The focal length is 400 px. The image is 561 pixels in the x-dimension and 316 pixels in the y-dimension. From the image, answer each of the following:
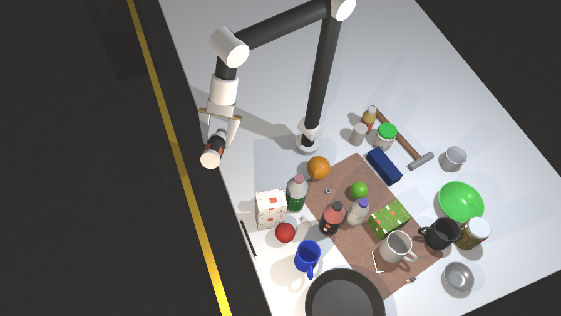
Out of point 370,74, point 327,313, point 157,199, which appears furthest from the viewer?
point 157,199

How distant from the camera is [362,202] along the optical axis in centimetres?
125.8

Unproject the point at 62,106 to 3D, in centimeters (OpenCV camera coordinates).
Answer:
(-138.3, -32.4, 253.9)

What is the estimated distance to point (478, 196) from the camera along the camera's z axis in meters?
1.40

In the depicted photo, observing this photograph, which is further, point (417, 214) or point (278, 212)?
point (417, 214)

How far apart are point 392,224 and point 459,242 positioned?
0.769 feet

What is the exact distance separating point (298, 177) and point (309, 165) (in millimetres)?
189

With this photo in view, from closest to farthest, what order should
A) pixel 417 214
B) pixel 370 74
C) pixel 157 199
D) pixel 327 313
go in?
pixel 327 313 → pixel 417 214 → pixel 370 74 → pixel 157 199

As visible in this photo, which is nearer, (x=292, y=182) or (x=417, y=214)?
(x=292, y=182)

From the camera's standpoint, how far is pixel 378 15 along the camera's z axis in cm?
192.0

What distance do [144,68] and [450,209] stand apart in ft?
6.95

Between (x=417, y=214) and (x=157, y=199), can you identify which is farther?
(x=157, y=199)

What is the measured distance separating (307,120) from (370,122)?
0.28 meters

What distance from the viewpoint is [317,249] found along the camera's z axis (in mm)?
1233

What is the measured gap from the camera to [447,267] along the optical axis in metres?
1.29

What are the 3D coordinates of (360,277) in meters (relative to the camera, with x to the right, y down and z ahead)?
(0.249, 0.370, 1.238)

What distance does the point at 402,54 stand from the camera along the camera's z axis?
1.80 meters

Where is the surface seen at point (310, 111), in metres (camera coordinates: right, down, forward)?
(0.098, -0.151, 1.292)

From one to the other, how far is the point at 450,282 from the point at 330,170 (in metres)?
0.54

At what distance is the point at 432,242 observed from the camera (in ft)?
4.31

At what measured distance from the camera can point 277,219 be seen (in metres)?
1.28

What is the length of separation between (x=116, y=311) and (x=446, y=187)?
1.62m

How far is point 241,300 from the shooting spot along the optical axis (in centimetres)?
200.2
